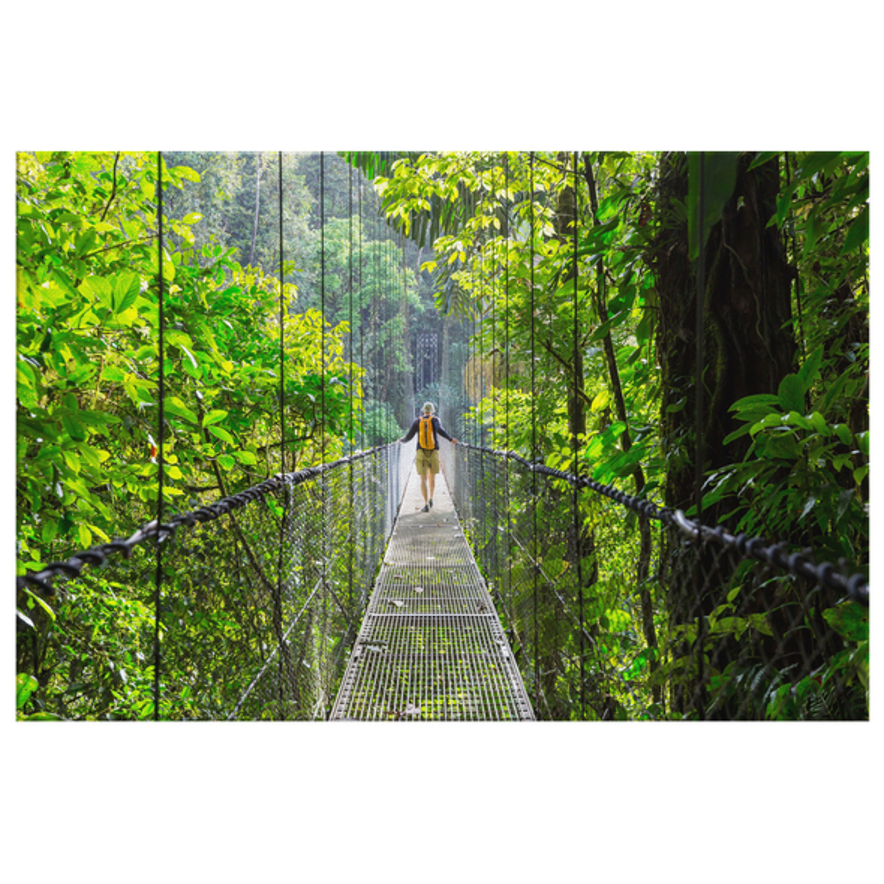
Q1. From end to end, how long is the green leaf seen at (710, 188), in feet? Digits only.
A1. 1.2

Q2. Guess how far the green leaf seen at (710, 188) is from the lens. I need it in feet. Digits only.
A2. 9.9

